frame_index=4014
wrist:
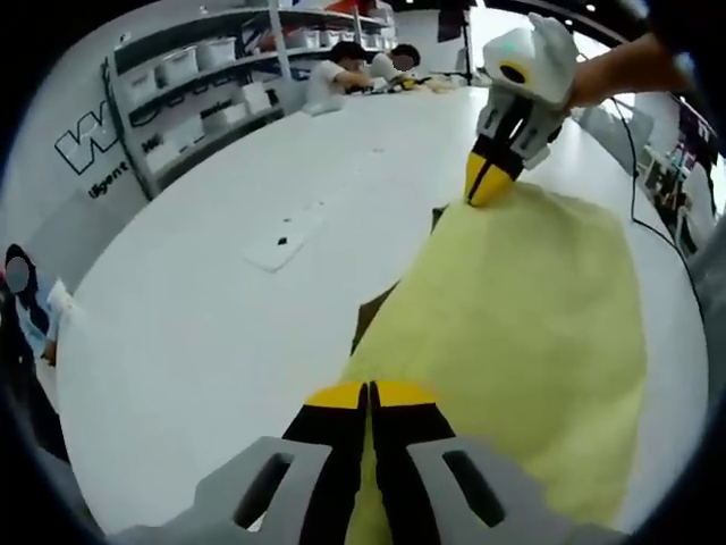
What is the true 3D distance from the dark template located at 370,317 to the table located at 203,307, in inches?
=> 5.8
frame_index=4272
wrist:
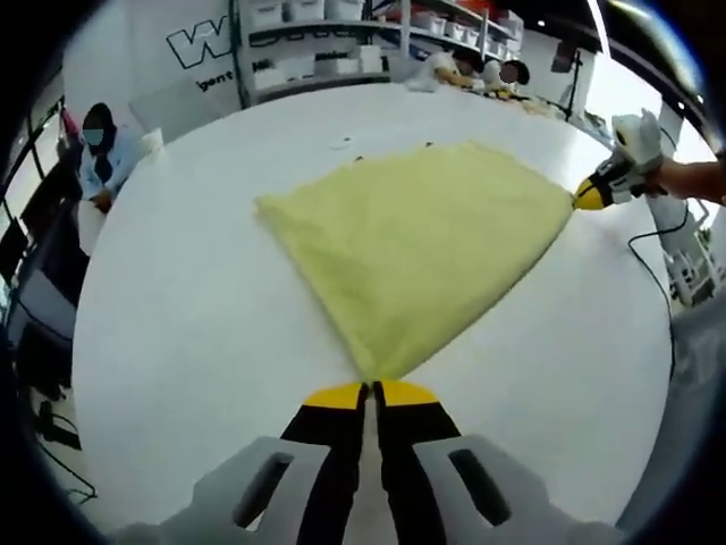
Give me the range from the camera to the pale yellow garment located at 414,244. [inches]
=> 7.2
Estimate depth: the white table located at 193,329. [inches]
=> 5.6
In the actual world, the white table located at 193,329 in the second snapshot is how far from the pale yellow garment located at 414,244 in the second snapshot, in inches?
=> 7.2
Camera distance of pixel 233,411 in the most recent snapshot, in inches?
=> 4.4
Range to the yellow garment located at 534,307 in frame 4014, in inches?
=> 5.3
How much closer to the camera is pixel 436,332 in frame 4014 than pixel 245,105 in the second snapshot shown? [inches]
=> 60.5
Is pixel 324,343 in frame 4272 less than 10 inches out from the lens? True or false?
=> True
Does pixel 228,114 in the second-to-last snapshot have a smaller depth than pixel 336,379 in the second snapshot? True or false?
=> False
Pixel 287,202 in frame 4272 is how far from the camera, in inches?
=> 8.7
